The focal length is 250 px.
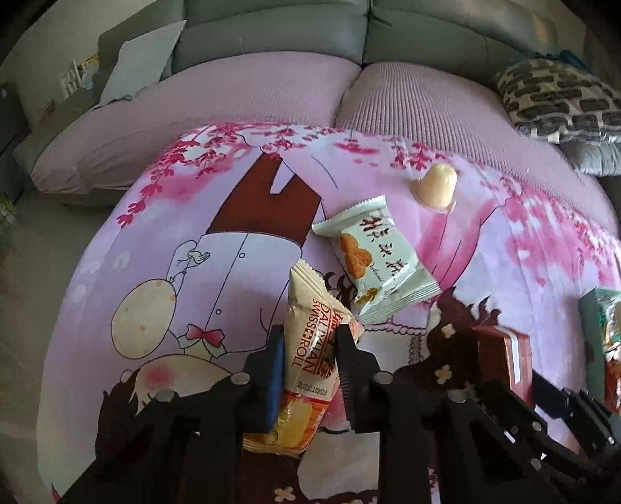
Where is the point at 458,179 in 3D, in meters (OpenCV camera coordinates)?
(0.165, -0.084, 0.235)

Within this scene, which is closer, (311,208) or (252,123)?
(311,208)

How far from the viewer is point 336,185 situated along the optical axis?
0.221 metres

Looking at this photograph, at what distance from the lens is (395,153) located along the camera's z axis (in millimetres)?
258

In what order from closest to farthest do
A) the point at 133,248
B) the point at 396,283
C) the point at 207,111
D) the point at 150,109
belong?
the point at 396,283, the point at 133,248, the point at 207,111, the point at 150,109

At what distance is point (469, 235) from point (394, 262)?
3.92 inches

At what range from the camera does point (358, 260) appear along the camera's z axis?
15.9 cm

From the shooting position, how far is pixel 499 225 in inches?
7.92

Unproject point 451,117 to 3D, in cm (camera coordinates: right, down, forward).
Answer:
(23.5, -23.1, 32.4)

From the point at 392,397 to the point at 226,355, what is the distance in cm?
11.1

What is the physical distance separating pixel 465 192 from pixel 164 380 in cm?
32.0

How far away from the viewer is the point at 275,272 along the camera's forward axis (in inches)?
6.66

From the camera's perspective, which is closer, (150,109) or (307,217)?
(307,217)

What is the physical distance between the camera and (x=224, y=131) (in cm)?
29.5

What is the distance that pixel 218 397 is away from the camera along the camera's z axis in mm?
65

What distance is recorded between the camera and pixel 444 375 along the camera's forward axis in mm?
135

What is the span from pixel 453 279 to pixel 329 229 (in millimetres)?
107
